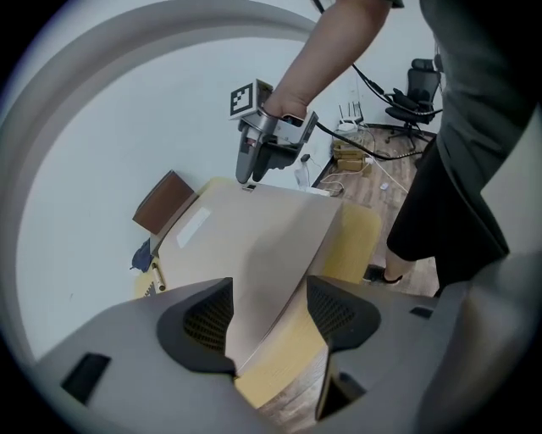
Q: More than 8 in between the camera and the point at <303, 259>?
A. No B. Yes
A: A.
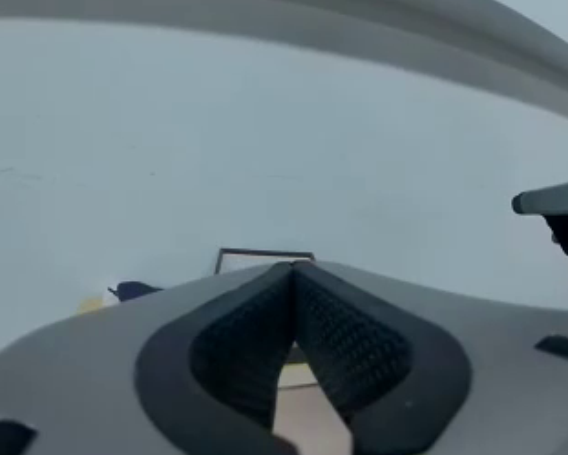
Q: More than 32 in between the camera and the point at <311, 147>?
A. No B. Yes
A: A.
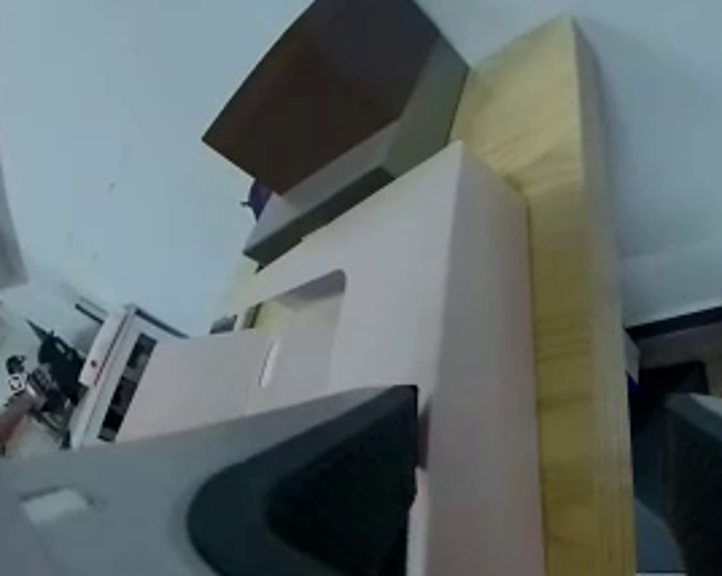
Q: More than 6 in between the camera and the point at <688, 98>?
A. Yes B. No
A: A.
